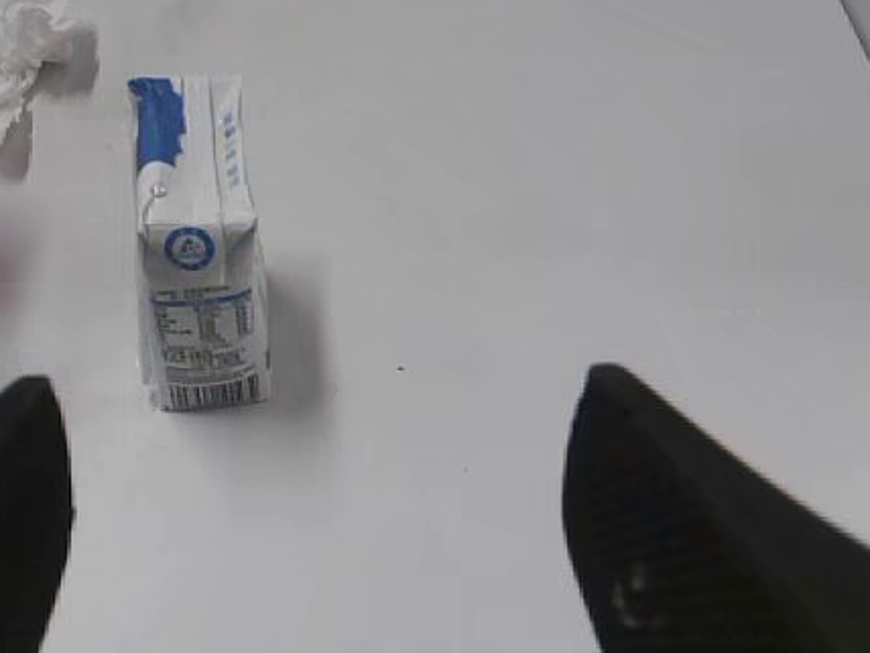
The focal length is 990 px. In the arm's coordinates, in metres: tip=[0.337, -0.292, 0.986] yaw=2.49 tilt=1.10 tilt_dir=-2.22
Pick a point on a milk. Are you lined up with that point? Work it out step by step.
Milk: pixel (200, 247)
Where the gripper would land if lowered straight down: below the image
Offset right in the image ≈ -0.034 m
Offset up in the image ≈ 0.122 m
Image right, in the arm's axes = (cos(yaw), sin(yaw)) = (cos(2.49), sin(2.49)) = (-0.795, 0.606)
Image up, in the arm's axes = (-sin(yaw), cos(yaw)) = (-0.606, -0.795)
Move = offset right × image right + offset up × image up = -0.034 × (-0.795, 0.606) + 0.122 × (-0.606, -0.795) = (-0.047, -0.118) m
Target = tip + move = (0.337, -0.292) + (-0.047, -0.118) = (0.290, -0.410) m
Length of the move = √((-0.047)² + (-0.118)²) = 0.127 m
Lined up (within 0.02 m)? 0.127 ≥ 0.02, so no
